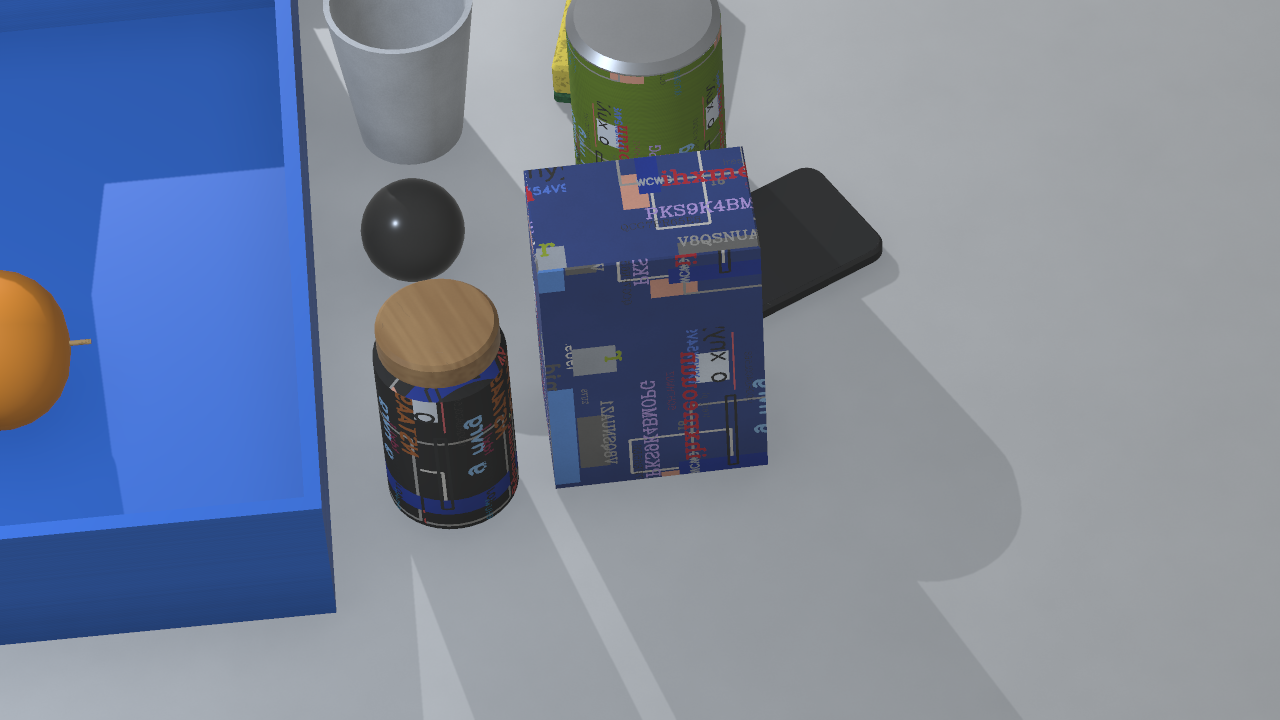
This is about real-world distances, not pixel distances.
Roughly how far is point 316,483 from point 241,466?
0.111 metres

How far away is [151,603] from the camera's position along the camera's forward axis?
7.371ft

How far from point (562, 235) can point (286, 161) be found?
0.650 feet

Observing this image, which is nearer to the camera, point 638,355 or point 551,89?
point 638,355

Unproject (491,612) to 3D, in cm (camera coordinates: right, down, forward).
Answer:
(-6.8, 11.5, 226.0)

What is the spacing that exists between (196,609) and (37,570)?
0.254 feet

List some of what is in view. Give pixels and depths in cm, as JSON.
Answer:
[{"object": "can", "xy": [645, 78], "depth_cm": 233.4}, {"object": "jar", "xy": [445, 404], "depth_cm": 221.9}]

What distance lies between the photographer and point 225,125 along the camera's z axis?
2465mm

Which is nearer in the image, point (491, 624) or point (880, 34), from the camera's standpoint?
point (491, 624)

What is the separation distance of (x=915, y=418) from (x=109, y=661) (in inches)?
15.46

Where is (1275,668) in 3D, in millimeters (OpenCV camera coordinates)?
(284, 138, 2220)

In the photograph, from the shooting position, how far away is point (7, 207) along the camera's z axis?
95.86 inches

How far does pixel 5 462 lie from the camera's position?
2.327m

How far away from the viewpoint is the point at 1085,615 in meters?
2.244

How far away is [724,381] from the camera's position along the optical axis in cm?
226.2

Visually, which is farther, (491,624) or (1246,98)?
(1246,98)

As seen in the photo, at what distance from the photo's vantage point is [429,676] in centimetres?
223.7

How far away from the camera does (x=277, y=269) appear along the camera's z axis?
7.875 ft
